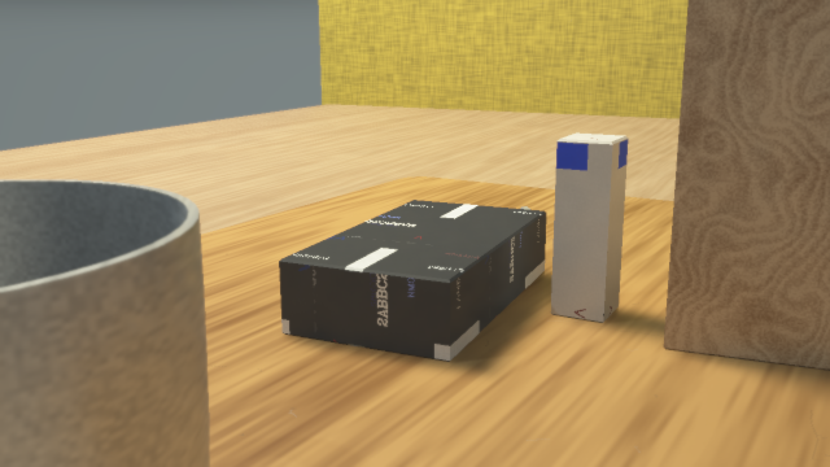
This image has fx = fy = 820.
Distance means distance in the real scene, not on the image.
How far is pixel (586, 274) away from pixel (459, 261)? 5.0 centimetres
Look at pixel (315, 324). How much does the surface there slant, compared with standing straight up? 0 degrees
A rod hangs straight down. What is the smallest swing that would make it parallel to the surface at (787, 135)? 0 degrees
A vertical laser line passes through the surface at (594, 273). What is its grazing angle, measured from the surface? 0 degrees
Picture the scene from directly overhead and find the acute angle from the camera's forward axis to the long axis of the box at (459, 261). 24 degrees
